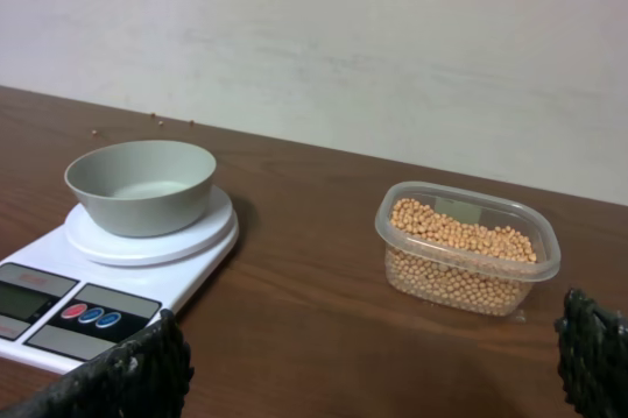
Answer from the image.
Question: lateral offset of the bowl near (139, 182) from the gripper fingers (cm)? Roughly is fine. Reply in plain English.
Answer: The horizontal offset in the image from the tool tip to the bowl near (139, 182) is 23 cm left.

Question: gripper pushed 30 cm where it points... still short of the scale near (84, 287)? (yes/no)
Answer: no

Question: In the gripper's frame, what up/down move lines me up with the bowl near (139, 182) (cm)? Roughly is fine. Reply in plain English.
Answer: For the arm to point straight at the bowl near (139, 182), its up/down shift in the gripper's own frame is 6 cm down.

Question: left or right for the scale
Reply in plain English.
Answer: Measured against the claw, the scale lies left.

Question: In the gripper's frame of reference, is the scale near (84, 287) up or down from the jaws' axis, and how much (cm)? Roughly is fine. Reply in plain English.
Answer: The gripper's vertical error to the scale near (84, 287), expressed in its own frame, is 11 cm down.

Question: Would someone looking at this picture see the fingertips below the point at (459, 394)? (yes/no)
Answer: No.

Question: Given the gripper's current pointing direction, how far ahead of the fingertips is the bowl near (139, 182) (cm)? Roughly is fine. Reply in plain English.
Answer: The approach-axis offset between the TCP and the bowl near (139, 182) is 28 cm.

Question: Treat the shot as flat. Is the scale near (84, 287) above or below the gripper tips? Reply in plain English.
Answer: In the shot, the scale near (84, 287) is above the gripper tips.

